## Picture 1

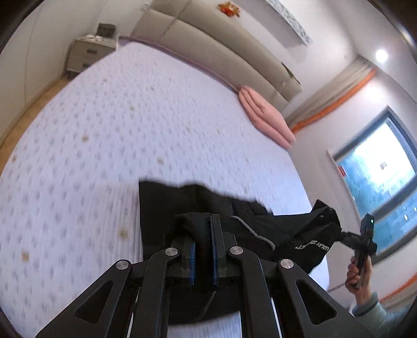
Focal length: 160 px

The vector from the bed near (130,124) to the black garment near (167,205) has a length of 0.31 m.
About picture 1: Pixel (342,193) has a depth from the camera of 1.46 m.
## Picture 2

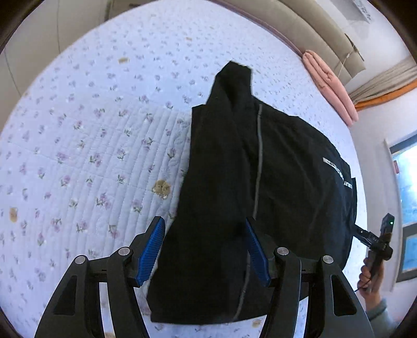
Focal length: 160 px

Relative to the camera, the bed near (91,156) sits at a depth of 0.19 m.
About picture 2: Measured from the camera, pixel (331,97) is 0.86 m away.
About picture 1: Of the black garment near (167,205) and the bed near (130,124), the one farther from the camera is the bed.
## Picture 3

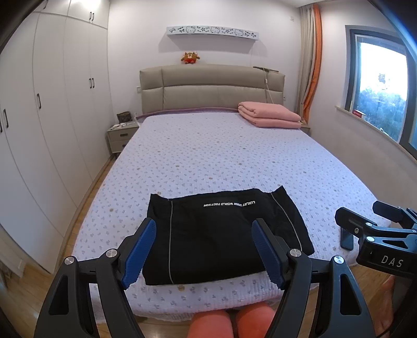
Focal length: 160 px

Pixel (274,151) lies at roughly 1.14 m from the camera.
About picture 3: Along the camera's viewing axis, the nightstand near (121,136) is 1.91 m out.
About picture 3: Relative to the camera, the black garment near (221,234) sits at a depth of 0.51 m.
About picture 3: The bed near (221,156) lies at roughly 1.04 m from the camera.
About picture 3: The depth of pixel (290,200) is 0.58 m.
